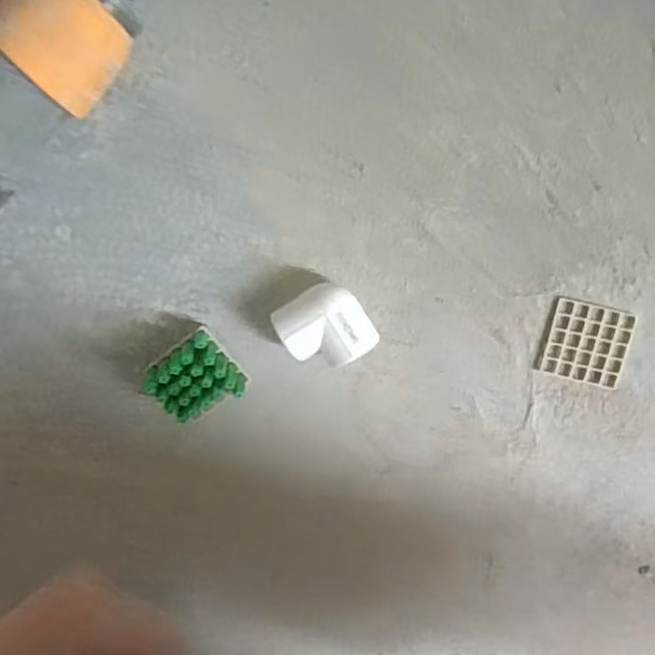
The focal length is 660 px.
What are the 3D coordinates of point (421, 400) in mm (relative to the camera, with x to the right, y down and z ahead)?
(51, 40, 358)

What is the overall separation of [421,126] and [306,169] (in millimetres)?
62

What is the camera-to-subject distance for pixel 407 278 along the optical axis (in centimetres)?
34.8

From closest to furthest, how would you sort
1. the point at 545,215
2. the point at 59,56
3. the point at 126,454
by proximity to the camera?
the point at 59,56 < the point at 545,215 < the point at 126,454

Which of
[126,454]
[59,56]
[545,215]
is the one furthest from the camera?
[126,454]

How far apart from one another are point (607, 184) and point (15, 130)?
290 mm

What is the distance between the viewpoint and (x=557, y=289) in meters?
0.343

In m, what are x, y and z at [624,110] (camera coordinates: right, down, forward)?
(0.148, -0.108, 0.328)

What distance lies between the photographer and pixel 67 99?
0.309 m

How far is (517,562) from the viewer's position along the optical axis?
366 mm

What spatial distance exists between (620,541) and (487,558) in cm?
7.2

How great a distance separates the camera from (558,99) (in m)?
0.329

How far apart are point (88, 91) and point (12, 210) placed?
3.48 inches

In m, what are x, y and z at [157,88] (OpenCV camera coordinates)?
(-0.089, -0.125, 0.344)

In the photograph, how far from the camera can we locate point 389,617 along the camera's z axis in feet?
1.239

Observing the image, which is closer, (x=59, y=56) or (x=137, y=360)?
(x=59, y=56)

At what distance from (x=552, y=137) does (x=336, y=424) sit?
0.188 meters

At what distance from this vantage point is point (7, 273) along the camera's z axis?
0.365m

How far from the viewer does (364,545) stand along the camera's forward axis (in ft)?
1.220

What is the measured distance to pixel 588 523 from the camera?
0.361m

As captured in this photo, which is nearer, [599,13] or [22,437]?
[599,13]

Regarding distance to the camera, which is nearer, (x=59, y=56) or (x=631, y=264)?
(x=59, y=56)

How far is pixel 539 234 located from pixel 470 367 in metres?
0.078
